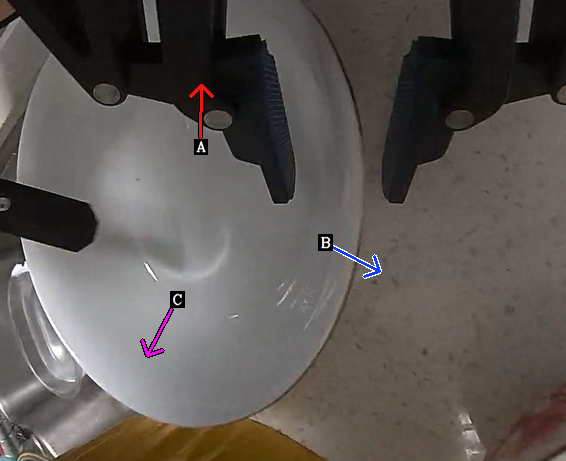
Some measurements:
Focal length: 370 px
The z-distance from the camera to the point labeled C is 6.4 inches.
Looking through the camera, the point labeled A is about 2.8 inches away.
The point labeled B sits 6.6 inches from the camera.
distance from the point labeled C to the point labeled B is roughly 4.6 inches
